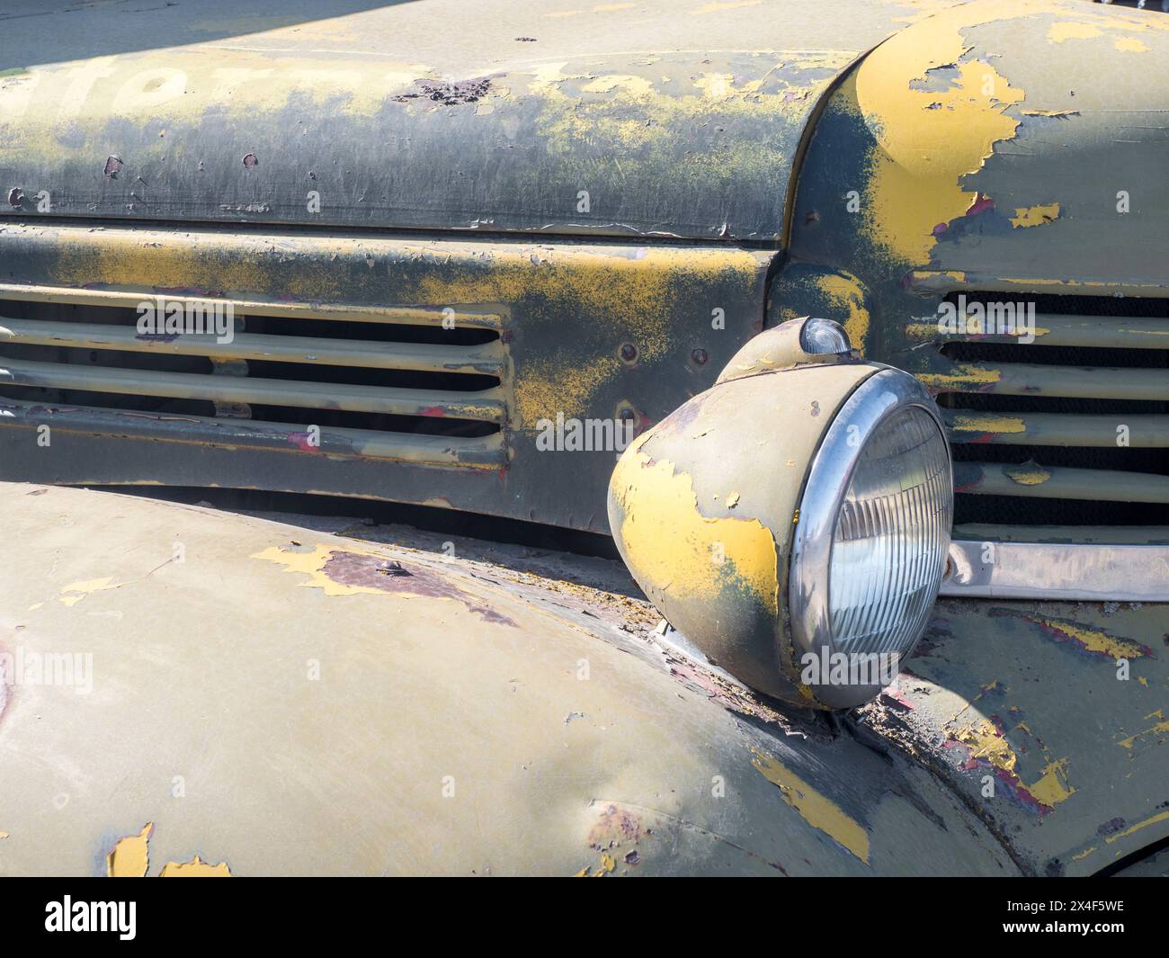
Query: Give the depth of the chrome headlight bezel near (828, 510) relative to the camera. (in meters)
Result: 1.084
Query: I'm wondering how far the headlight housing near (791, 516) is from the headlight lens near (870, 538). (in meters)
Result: 0.056
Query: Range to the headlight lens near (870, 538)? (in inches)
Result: 43.7
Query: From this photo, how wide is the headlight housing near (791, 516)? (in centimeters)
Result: 20.5
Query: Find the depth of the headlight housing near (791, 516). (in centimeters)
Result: 108.7
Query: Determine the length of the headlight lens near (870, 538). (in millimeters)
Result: 202
